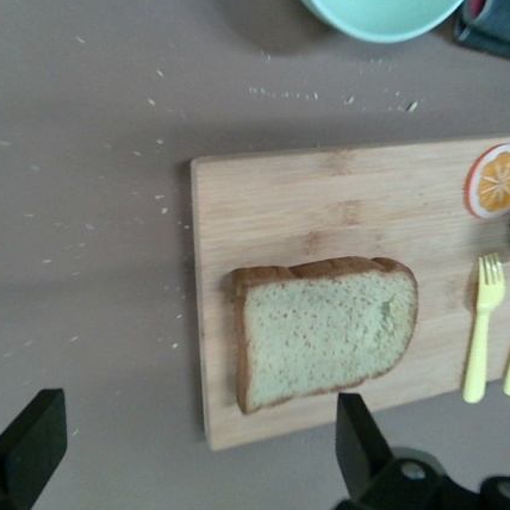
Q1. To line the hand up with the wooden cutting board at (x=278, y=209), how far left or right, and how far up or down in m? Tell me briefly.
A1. About 0.041 meters to the right and 0.060 meters up.

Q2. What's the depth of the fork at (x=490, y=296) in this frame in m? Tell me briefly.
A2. Estimated at 0.378 meters.

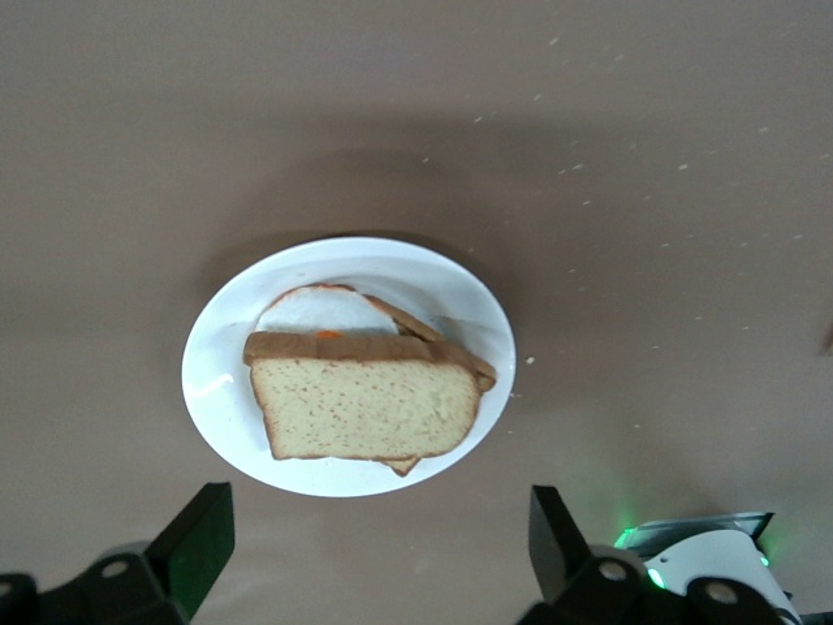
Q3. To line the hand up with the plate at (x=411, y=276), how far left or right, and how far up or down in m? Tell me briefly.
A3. About 0.007 meters to the right and 0.065 meters up.

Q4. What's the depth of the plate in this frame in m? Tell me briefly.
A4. Estimated at 0.320 meters.

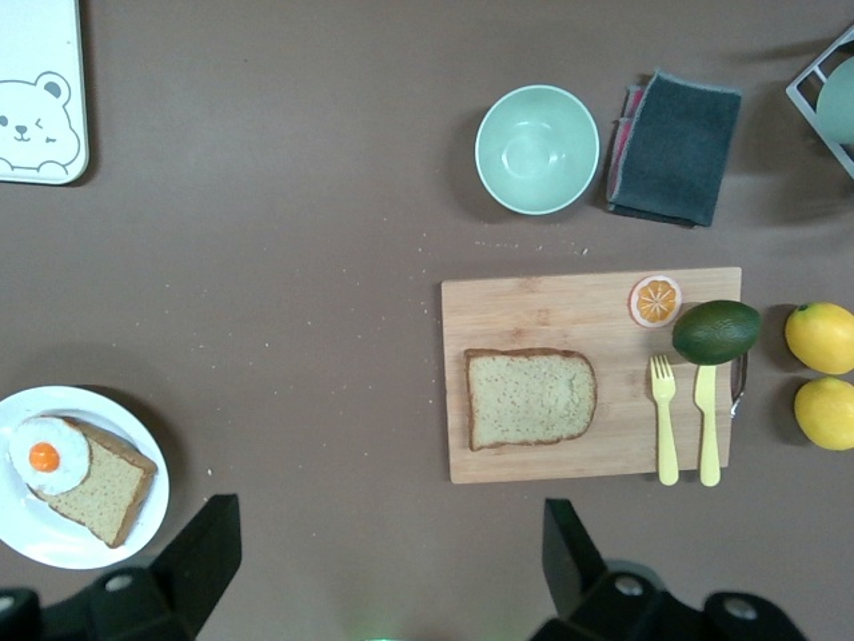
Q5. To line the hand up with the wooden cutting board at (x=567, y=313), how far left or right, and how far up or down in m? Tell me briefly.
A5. About 0.165 meters to the right and 0.023 meters up.

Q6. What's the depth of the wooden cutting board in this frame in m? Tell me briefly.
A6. Estimated at 0.564 meters.

